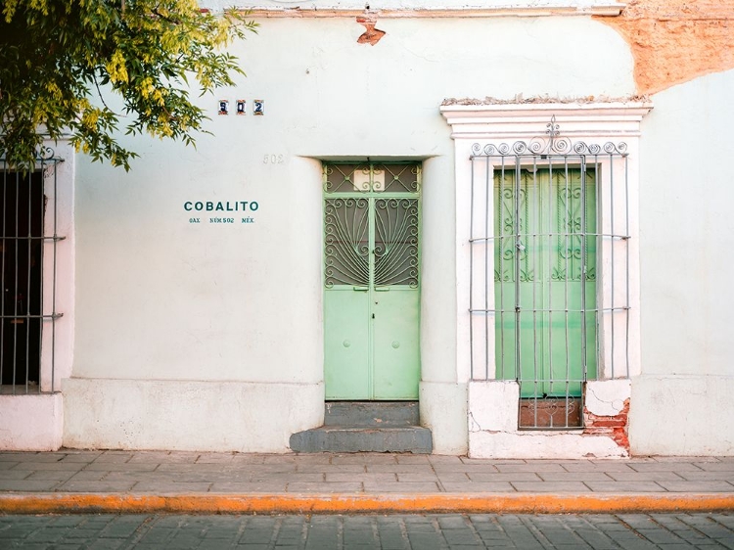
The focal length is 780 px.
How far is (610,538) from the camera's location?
18.4ft

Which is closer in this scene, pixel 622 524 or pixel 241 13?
pixel 622 524

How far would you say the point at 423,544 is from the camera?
17.9ft

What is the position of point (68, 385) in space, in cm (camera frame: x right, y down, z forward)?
(-299, 110, 785)

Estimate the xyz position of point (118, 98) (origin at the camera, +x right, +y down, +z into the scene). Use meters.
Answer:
(-2.52, -1.80, 7.98)

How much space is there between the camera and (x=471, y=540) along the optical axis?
5.56m

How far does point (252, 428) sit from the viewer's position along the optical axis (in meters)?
7.81

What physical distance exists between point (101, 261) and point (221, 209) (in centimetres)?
133

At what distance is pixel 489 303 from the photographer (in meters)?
7.85

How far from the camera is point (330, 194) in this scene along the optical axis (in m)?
8.25

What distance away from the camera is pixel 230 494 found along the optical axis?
626 centimetres

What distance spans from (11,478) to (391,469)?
330 cm

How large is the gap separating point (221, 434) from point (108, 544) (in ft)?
7.92

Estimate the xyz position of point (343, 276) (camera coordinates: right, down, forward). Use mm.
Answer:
(-252, 15, 8250)

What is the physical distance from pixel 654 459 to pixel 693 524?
5.62ft

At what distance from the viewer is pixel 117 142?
26.1 feet

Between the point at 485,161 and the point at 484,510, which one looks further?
the point at 485,161

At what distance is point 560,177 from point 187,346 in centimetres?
419

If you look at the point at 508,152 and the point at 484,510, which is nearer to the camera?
the point at 484,510

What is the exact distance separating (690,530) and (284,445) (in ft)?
12.4

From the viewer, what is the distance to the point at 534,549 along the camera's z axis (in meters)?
5.35
